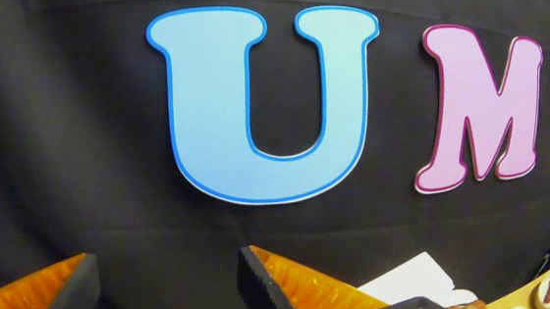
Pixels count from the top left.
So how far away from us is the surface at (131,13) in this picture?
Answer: 35.2 cm
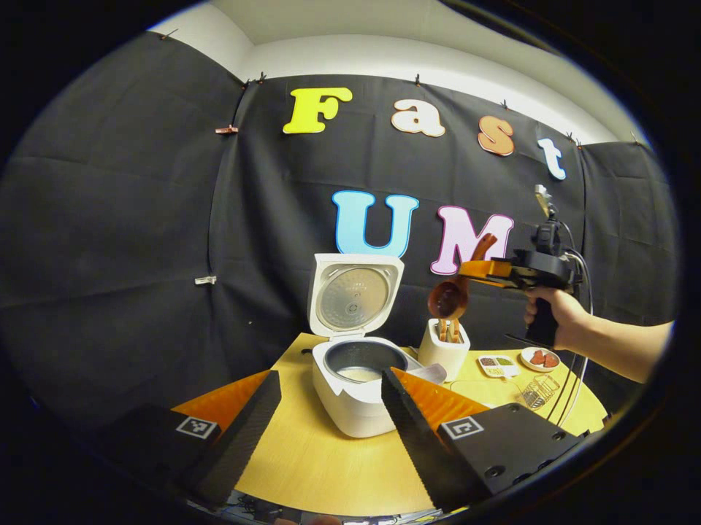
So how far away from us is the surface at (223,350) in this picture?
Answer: 87.0 cm
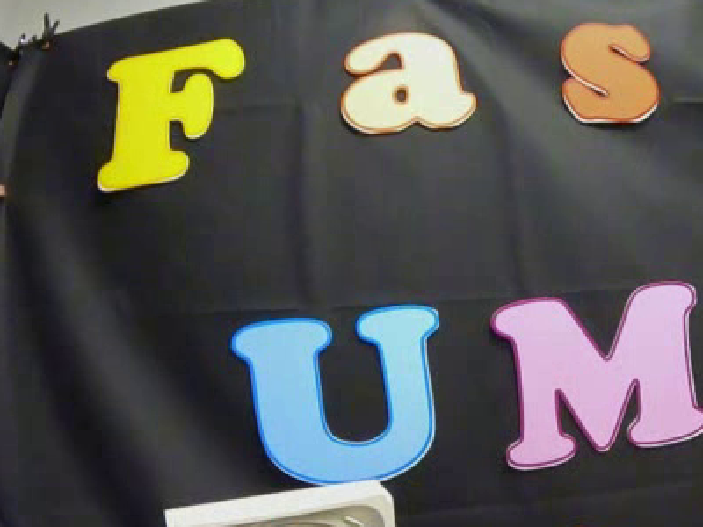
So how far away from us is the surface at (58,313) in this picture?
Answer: 90.8 cm
